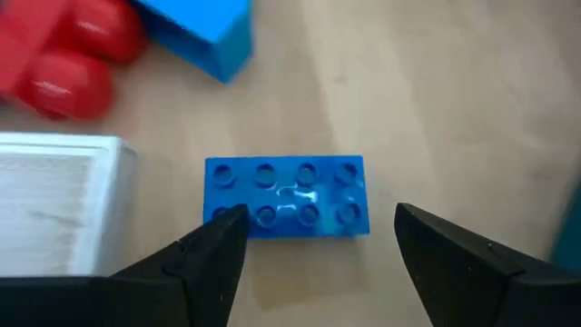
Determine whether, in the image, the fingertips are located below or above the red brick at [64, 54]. Below
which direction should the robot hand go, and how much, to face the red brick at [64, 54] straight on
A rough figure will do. Left by 10 cm / up by 6 cm
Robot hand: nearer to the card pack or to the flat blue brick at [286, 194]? The flat blue brick
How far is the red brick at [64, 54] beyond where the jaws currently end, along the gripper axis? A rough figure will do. Around 3 cm
